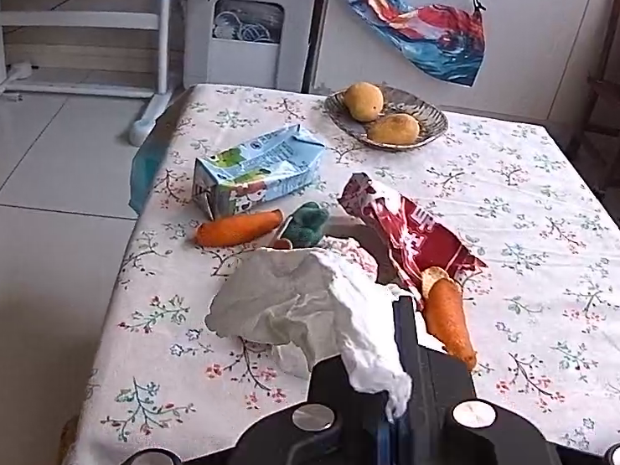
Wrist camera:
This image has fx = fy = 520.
Question: Relative to the red snack wrapper near (415, 240), how far left/right, up/down and forward/back is the blue carton near (276, 165), using the camera's directions? Roughly is fine.
Answer: 126 millimeters to the left, 66 millimeters up, 25 millimeters forward

Question: The carrot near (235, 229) is the destination. Which way should the red snack wrapper be pushed: left or right?
Answer: Left

